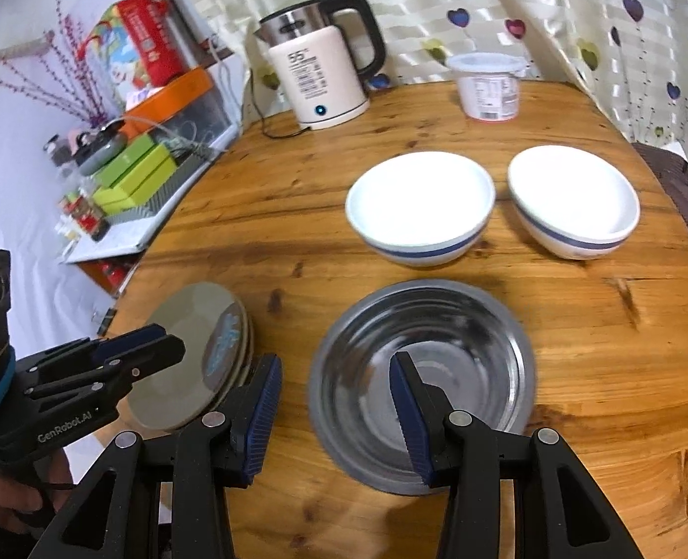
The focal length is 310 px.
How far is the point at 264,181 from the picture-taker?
1.439 feet

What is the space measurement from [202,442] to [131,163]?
0.701 meters

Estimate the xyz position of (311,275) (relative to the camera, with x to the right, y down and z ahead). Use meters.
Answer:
(-0.030, -0.004, 0.285)

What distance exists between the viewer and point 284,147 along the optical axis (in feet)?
1.652

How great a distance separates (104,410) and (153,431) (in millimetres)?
166

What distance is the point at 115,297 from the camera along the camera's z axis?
99.6 centimetres

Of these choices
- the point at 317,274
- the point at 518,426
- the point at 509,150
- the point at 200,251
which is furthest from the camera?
the point at 200,251

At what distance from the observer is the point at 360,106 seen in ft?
1.610

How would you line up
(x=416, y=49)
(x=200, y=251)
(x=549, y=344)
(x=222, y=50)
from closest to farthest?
(x=549, y=344), (x=200, y=251), (x=416, y=49), (x=222, y=50)

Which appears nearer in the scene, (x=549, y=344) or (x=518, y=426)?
(x=518, y=426)

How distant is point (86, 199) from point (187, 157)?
328 mm

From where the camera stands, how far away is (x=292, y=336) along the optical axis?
0.816ft

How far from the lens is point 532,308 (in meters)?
0.194

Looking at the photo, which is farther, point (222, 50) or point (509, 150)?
point (222, 50)

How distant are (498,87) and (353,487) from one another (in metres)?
0.459

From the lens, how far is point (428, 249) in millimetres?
186

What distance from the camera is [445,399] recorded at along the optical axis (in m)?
0.089

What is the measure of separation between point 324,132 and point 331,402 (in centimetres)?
45.9

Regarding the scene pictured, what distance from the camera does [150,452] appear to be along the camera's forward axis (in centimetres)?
6.0

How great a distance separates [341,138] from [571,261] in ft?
1.237

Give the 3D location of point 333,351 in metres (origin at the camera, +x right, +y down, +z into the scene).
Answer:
(-0.006, 0.045, 0.186)

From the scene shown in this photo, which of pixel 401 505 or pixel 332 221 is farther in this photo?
pixel 332 221

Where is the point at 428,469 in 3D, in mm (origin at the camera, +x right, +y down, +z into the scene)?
(22, 49, 65)
